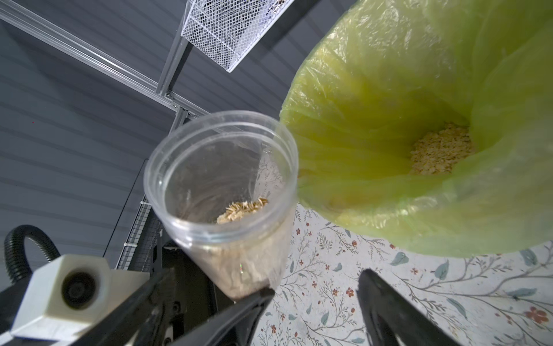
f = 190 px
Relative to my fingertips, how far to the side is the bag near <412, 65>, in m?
right: 0.186
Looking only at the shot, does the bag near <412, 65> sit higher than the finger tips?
yes
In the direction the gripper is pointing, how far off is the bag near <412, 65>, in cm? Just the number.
22.2
